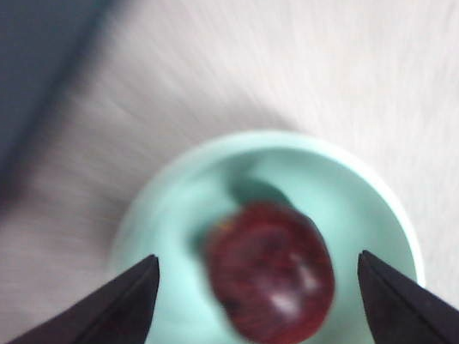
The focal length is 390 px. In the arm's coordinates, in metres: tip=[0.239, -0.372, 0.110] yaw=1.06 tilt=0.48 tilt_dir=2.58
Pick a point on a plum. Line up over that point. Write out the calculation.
Plum: pixel (270, 274)
Going straight down, the gripper lands at: (261, 256)
Gap right in the picture ≈ 0.003 m
Gap up in the picture ≈ -0.007 m
Picture right, in the arm's axes = (cos(yaw), sin(yaw)) = (cos(1.06), sin(1.06)) = (0.489, 0.872)
Picture up, in the arm's axes = (-sin(yaw), cos(yaw)) = (-0.872, 0.489)
Move = gap right × picture right + gap up × picture up = 0.003 × (0.489, 0.872) + (-0.007) × (-0.872, 0.489) = (0.008, -0.001) m
New position = tip + move = (0.239, -0.372) + (0.008, -0.001) = (0.247, -0.373) m
Length of the move = √(0.008² + (-0.001)²) = 0.008 m
Lined up to begin with (within 0.02 m)? 0.008 < 0.02, so yes
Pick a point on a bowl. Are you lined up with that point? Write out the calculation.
Bowl: pixel (370, 196)
Going straight down, the gripper lands at: (261, 256)
Gap right in the picture ≈ 0.045 m
Gap up in the picture ≈ 0.023 m
Picture right, in the arm's axes = (cos(yaw), sin(yaw)) = (cos(1.06), sin(1.06)) = (0.489, 0.872)
Picture up, in the arm's axes = (-sin(yaw), cos(yaw)) = (-0.872, 0.489)
Move = gap right × picture right + gap up × picture up = 0.045 × (0.489, 0.872) + 0.023 × (-0.872, 0.489) = (0.002, 0.050) m
New position = tip + move = (0.239, -0.372) + (0.002, 0.050) = (0.241, -0.322) m
Length of the move = √(0.002² + 0.050²) = 0.050 m
Lined up (within 0.02 m)? 0.050 ≥ 0.02, so no
